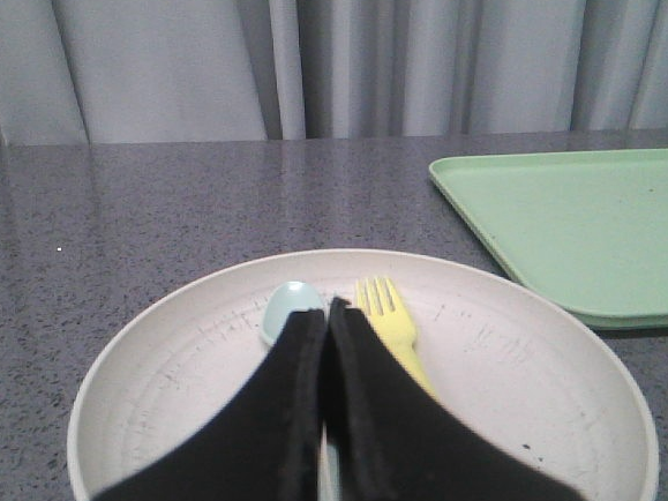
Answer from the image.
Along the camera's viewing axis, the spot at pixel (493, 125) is 66.6 cm out.
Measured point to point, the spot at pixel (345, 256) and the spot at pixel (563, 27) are 46.2 cm apart.
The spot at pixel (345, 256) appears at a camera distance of 30.7 cm.
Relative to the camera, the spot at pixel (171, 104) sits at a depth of 60.7 cm.
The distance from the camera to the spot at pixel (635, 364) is 26.5 cm.
